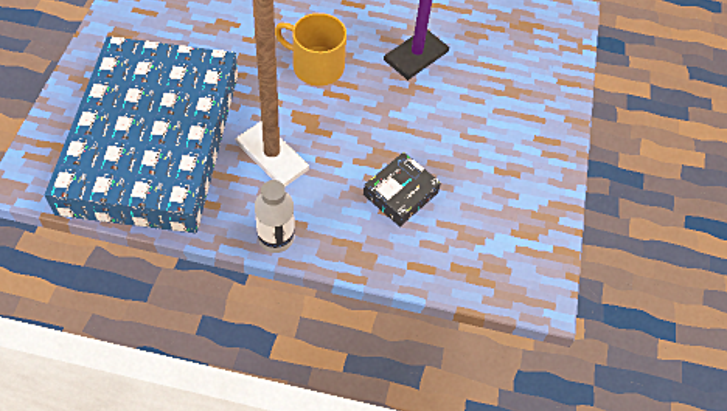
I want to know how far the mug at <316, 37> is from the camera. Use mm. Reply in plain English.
I'd estimate 1260 millimetres.
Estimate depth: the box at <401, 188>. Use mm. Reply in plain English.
1118 millimetres or so.
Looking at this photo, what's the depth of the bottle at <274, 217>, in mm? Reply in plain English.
Close to 1013 millimetres.
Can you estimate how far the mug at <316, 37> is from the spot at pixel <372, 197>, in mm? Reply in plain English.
Straight line: 300 millimetres.
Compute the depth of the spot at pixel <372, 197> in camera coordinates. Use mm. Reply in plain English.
1128 millimetres or so.
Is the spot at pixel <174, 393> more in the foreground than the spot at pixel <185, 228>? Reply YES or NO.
YES
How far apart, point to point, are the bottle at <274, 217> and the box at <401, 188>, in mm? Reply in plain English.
Somewhere around 200 millimetres.
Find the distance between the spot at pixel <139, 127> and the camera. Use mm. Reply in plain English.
Close to 1113 millimetres.
